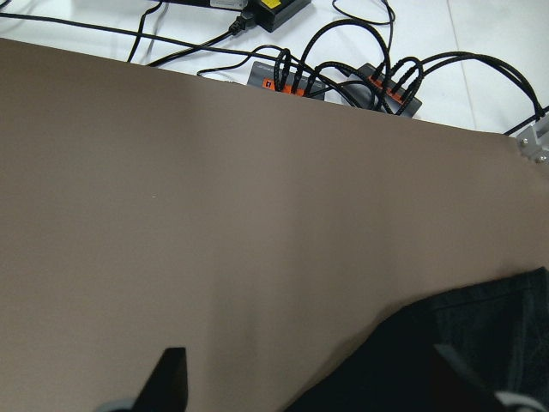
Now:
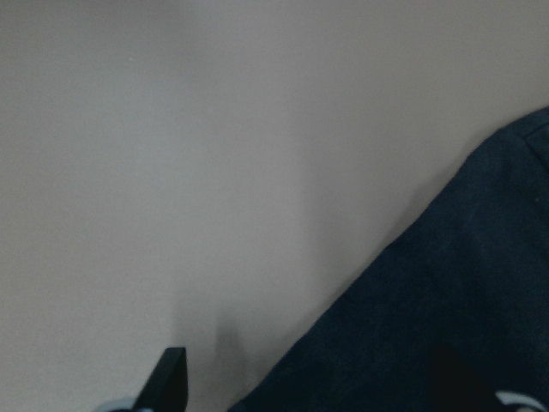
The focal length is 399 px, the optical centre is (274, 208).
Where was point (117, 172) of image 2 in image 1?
[134, 279]
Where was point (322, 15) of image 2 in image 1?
[322, 166]
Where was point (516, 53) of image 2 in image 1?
[470, 225]
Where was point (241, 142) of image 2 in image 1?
[238, 268]
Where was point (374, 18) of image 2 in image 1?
[363, 175]
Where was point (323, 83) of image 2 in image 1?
[312, 227]
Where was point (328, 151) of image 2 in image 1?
[305, 287]
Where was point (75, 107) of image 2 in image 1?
[109, 214]
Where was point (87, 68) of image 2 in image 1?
[124, 180]
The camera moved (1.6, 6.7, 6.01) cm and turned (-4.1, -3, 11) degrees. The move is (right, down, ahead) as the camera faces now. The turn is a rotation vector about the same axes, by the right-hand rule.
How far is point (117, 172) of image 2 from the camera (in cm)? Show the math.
In image 1: (134, 279)
Lens distortion: small
Corrected for the turn = (134, 279) rotated by (4.1, 3, -11) degrees = (171, 272)
Disparity in y = 272 − 172 = 100 px
Pixels from centre = 272 − 208 = 64 px
Depth = (focal length × move down − pixels from centre × move ahead) ÷ disparity = (399 × 6.7 − 64 × 6.01) ÷ 100 = (2673.3 − 384.64) ÷ 100 = 2288.66 ÷ 100 = 22.9 cm
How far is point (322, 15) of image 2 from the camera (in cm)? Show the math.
In image 1: (322, 166)
Lens distortion: small
Corrected for the turn = (322, 166) rotated by (4.1, 3, -11) degrees = (332, 126)
Disparity in y = 126 − 15 = 111 px
Pixels from centre = 126 − 208 = -82 px
Depth = (focal length × move down − pixels from centre × move ahead) ÷ disparity = (399 × 6.7 − (-82) × 6.01) ÷ 111 = (2673.3 − (-492.82)) ÷ 111 = 3166.12 ÷ 111 = 28.5 cm
